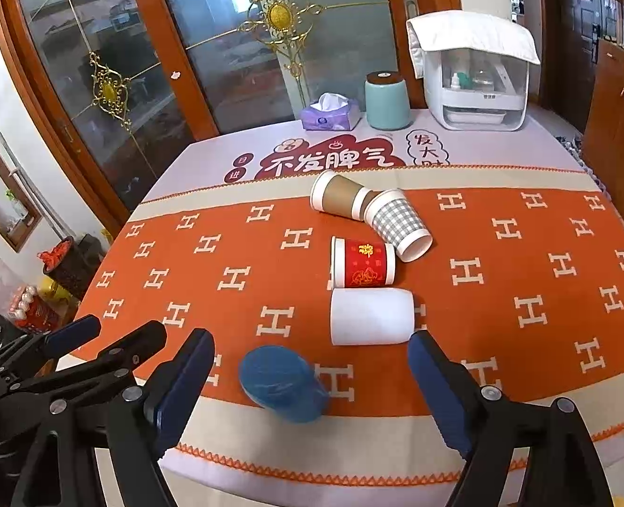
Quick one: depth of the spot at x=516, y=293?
Depth: 32.2 cm.
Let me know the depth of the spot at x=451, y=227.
The depth is 42.1 cm.
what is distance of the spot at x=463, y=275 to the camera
It's about 36.4 cm away.
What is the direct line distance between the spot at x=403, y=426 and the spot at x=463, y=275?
I'd say 21.9 cm.
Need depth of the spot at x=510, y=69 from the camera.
I'd say 45.4 cm.
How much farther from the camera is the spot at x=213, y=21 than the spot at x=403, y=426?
The spot at x=213, y=21 is farther by 34.4 cm.
